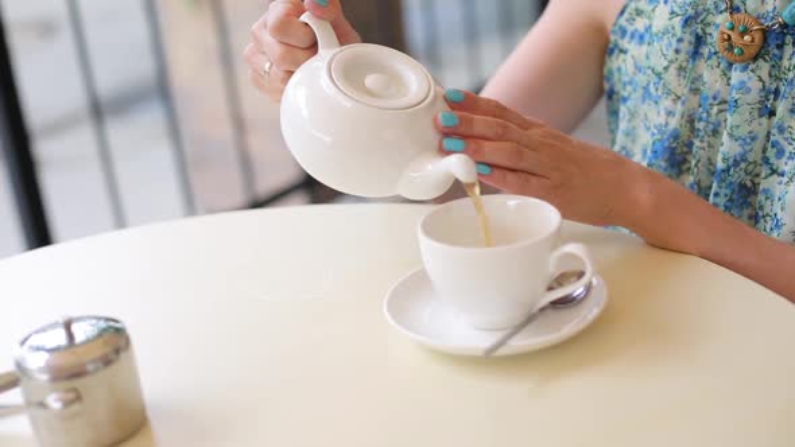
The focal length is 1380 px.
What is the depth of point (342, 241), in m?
1.174
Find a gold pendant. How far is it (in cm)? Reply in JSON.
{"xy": [740, 38], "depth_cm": 128.6}
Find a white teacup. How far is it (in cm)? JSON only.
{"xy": [499, 264], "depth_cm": 93.3}
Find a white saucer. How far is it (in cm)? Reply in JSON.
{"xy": [470, 341], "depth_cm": 96.3}
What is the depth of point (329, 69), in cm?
102.8
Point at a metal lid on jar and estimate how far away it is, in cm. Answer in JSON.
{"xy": [72, 348], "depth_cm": 87.0}
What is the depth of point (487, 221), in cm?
102.2
